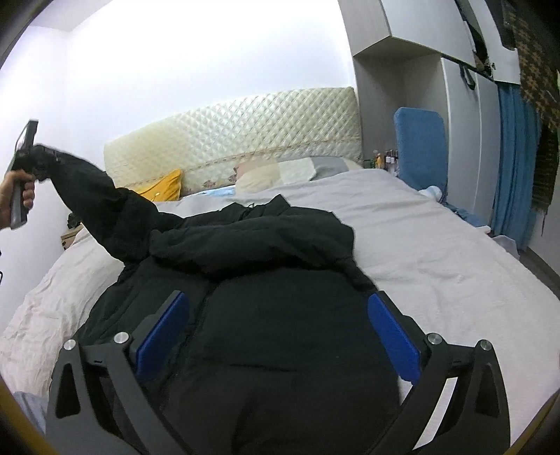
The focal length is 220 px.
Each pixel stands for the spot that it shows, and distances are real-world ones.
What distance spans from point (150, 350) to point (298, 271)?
29.2 centimetres

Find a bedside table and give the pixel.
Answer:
(70, 235)

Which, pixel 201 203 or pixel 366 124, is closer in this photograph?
pixel 201 203

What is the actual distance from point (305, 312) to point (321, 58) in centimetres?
139.5

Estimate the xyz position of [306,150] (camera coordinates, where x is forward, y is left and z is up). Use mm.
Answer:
(1161, -164, 459)

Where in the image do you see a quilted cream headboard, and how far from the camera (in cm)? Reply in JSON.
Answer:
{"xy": [245, 129], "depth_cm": 110.3}

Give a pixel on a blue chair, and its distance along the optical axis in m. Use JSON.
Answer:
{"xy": [419, 147], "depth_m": 0.790}

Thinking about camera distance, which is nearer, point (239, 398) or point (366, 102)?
point (239, 398)

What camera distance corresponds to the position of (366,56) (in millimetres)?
907

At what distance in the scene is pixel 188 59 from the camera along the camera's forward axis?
0.922m

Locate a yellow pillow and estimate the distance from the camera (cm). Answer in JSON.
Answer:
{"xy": [161, 186], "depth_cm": 105.9}

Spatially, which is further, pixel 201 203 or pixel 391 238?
pixel 201 203

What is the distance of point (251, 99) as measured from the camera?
1034mm

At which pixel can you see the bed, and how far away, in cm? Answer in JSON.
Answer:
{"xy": [438, 252], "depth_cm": 37.9}

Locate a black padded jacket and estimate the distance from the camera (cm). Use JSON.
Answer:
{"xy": [280, 314], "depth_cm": 27.6}

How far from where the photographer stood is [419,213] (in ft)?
1.751

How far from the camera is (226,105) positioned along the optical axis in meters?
1.044

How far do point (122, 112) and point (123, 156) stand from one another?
0.327 meters

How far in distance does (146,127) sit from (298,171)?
0.978m

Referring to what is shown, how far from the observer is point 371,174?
32.44 inches

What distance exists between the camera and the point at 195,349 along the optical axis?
0.774ft

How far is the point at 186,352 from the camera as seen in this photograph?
233 millimetres

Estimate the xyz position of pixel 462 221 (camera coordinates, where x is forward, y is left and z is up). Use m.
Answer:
(0.466, -0.552, 0.028)
